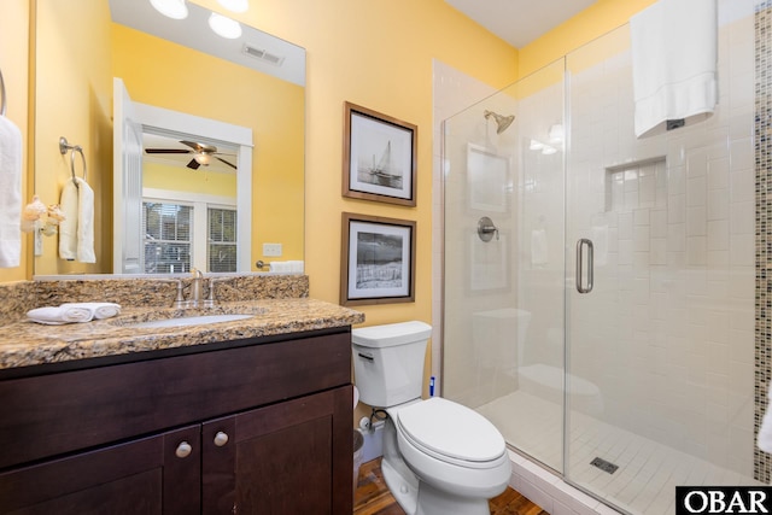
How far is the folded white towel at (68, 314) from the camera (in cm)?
83.4
